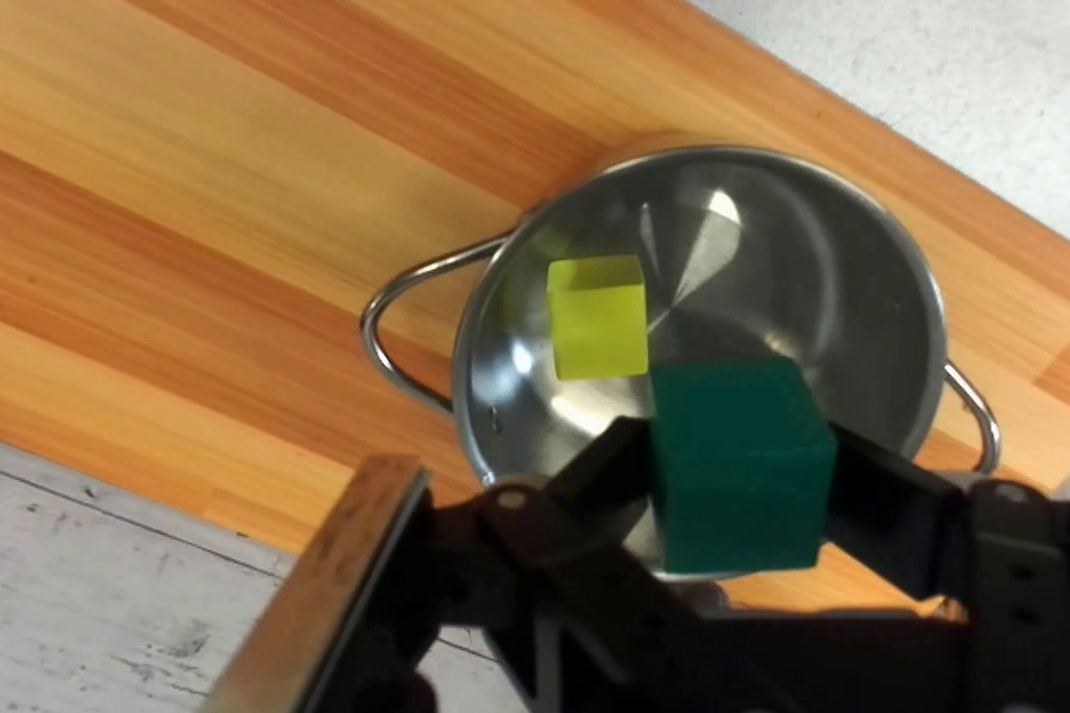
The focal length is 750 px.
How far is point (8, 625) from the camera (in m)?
0.232
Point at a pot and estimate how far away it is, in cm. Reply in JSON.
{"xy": [844, 305], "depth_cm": 22.3}
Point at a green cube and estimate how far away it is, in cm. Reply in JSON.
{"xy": [741, 468], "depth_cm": 13.2}
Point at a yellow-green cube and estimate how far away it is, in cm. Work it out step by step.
Position in the image: (600, 325)
Edge pixels: (593, 256), (601, 378)
Span in the image = √((601 − 593)² + (378 − 256)²) = 122 px
Actual span ≈ 3.7 cm
Distance = focal length × actual span ÷ span in the image = 750 × 3.7 ÷ 122 = 22.7 cm
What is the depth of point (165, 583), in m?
0.266
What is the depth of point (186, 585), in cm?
26.9
